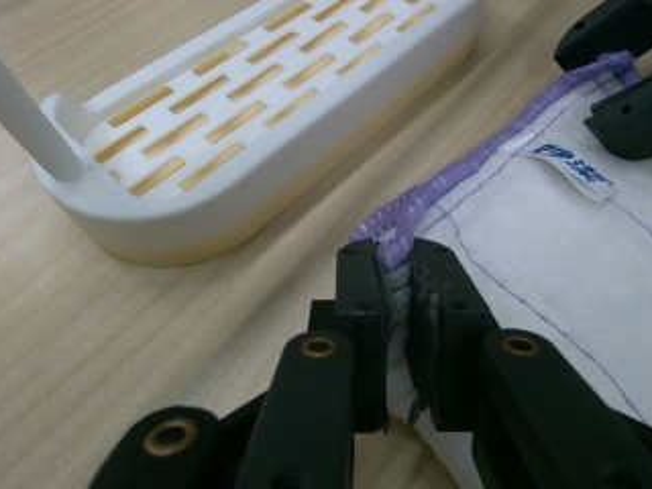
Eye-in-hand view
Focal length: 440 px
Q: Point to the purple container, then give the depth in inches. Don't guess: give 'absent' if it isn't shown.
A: absent
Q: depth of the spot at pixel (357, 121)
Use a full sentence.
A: The distance from the camera to the spot at pixel (357, 121) is 5.4 inches.
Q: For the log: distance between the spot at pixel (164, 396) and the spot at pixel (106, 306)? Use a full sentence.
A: The distance separating the spot at pixel (164, 396) and the spot at pixel (106, 306) is roughly 1.2 inches.
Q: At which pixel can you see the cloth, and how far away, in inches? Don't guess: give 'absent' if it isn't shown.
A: (636, 265), 3.8 inches
